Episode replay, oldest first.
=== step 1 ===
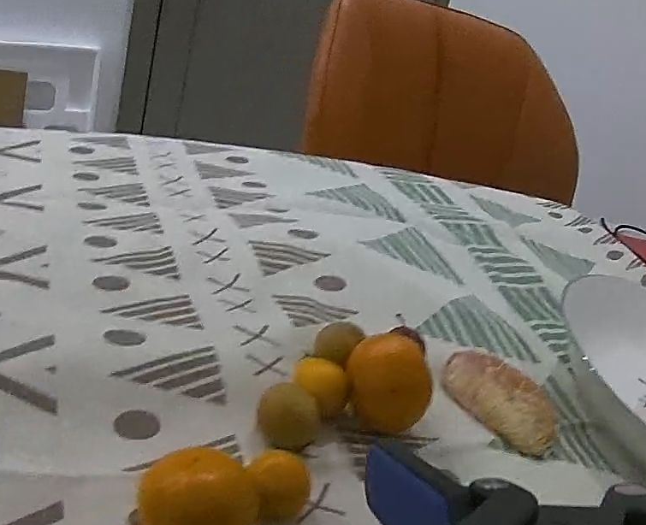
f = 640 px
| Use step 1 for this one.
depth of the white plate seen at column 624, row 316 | 41.6 cm |
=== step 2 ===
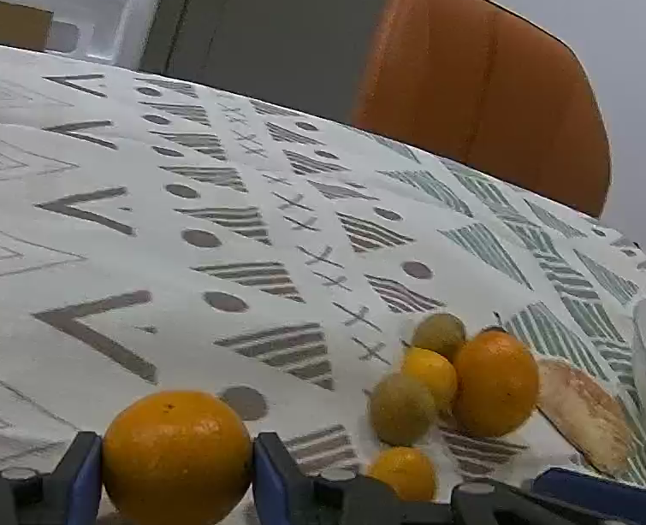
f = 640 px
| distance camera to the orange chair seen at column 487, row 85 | 86.5 cm |
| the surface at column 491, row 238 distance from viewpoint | 44.5 cm |
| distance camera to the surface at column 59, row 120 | 34.0 cm |
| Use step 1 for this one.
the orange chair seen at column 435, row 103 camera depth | 89.0 cm |
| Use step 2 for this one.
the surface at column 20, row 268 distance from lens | 21.8 cm |
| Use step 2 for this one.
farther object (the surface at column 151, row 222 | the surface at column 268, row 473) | the surface at column 151, row 222 |
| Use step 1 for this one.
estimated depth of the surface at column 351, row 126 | 75.4 cm |
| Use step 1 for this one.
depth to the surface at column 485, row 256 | 47.2 cm |
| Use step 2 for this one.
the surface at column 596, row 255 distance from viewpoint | 54.5 cm |
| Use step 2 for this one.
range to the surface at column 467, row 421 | 25.4 cm |
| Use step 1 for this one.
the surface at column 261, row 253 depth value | 36.8 cm |
